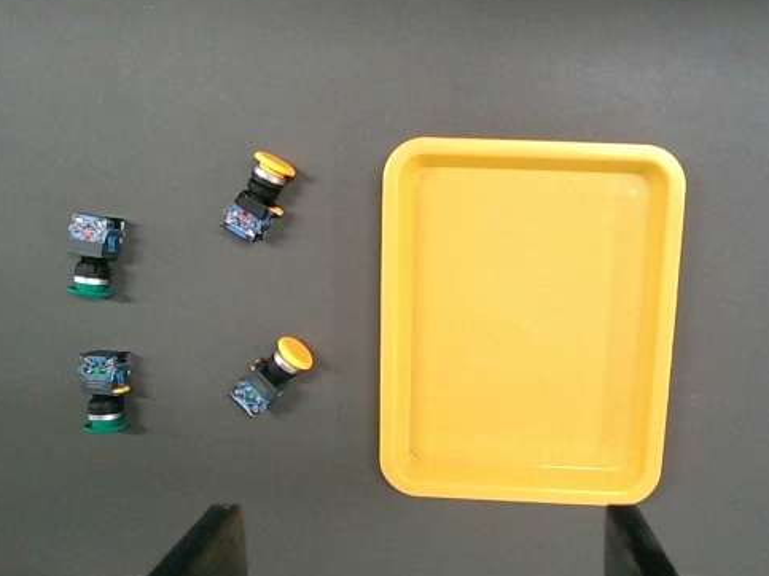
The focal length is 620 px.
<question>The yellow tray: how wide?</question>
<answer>Around 0.267 meters</answer>
